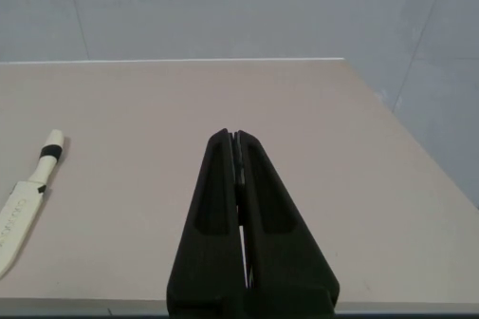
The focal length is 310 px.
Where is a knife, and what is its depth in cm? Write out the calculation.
Pixel: (12, 217)
Opposite edges: (1, 211), (30, 227)
Size in the image = √((30 − 1)² + (227 − 211)²) = 33 px
Real size ≈ 3.7 cm
Depth = focal length × real size / size in the image = 310 × 3.7 / 33 = 34.8 cm
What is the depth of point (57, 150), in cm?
40.4
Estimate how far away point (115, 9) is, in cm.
68.3
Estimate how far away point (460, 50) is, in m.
0.727
